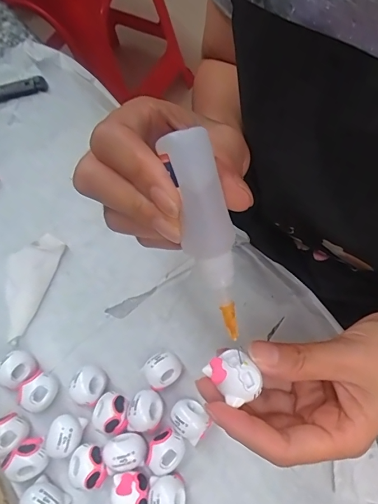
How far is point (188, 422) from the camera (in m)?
0.252
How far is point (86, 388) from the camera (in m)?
0.261
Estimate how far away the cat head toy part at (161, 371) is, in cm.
27.4
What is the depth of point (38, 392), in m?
0.260
